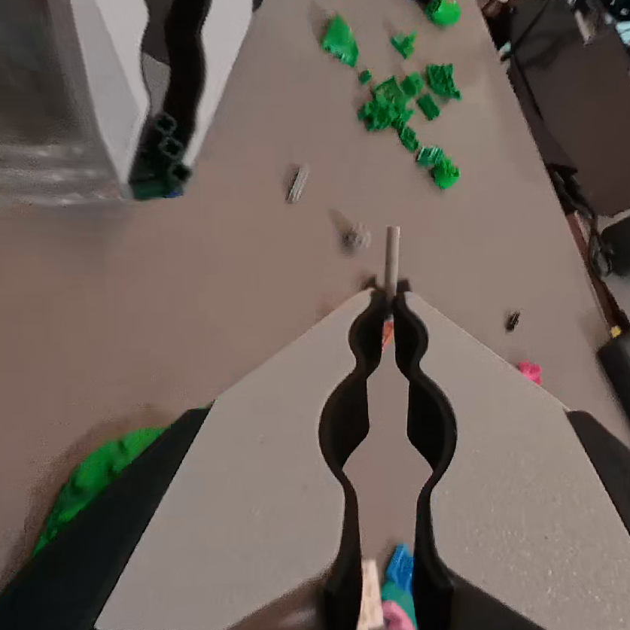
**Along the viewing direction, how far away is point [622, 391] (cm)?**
about 42.8cm

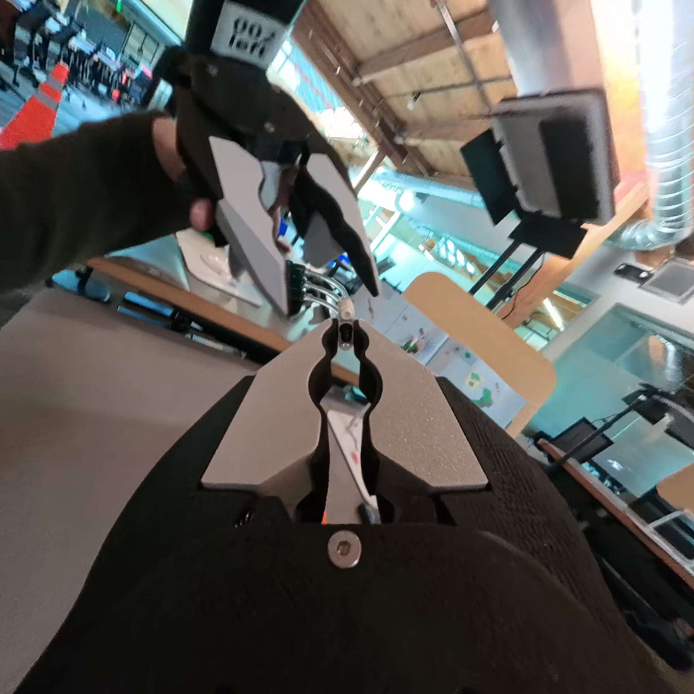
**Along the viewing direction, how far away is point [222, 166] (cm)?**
about 15.0cm

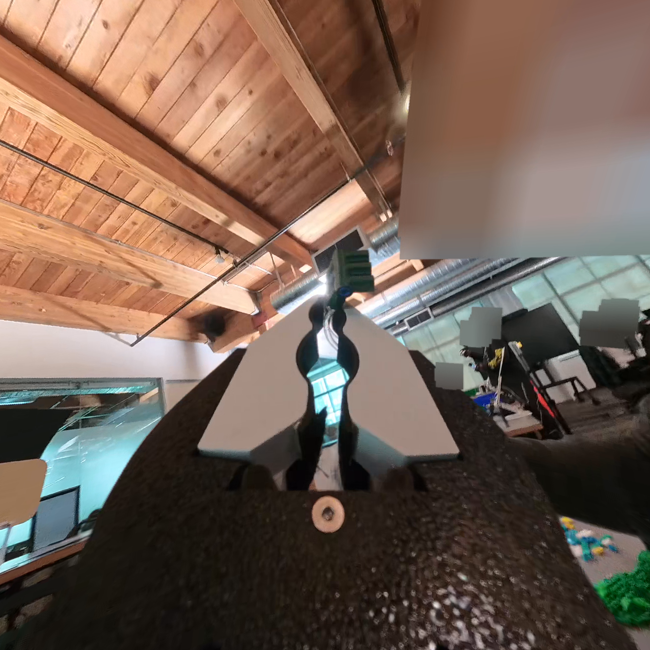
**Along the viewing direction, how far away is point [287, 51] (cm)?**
about 164.3cm

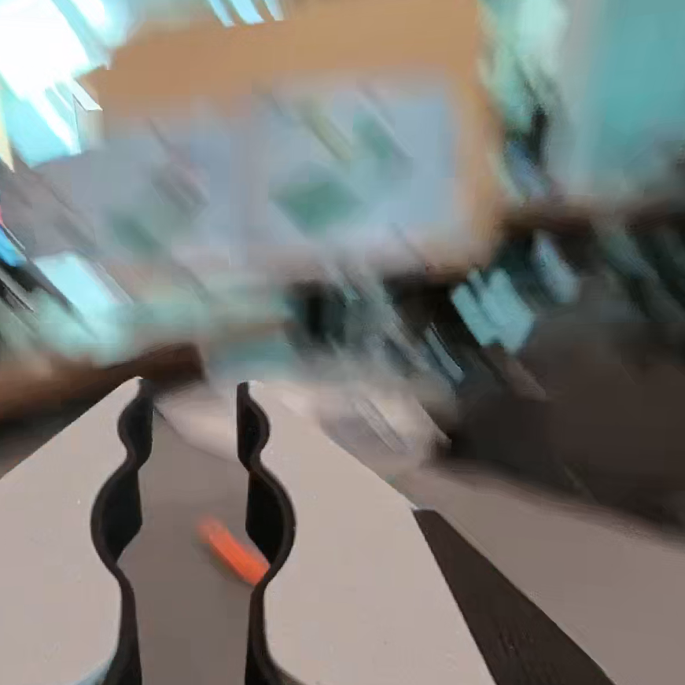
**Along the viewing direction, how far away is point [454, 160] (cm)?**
about 59.3cm

